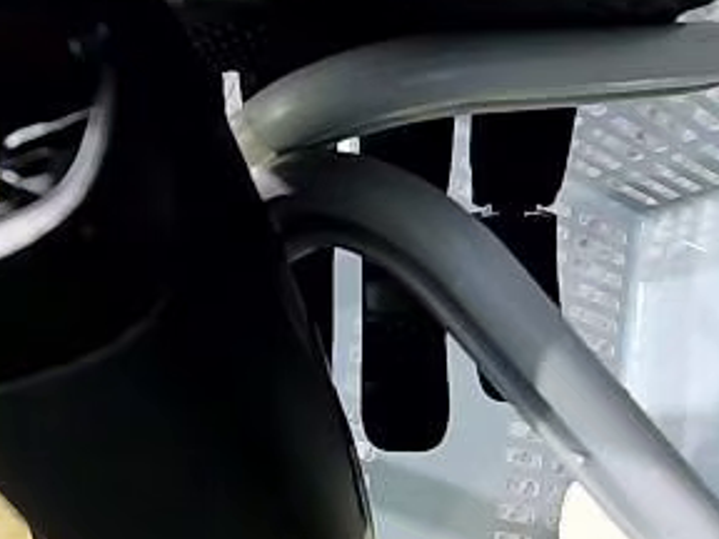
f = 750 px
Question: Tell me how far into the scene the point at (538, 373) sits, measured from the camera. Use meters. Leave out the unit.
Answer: 0.091

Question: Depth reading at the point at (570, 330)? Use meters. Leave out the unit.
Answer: 0.094

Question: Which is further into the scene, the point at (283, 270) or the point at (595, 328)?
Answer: point at (595, 328)

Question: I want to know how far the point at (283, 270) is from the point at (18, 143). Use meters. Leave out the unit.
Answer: 0.024

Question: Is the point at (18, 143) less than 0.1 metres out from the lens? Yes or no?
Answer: Yes.

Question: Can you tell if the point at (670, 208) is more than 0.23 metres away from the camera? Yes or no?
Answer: Yes.

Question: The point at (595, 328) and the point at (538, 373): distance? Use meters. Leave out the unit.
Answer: 0.323

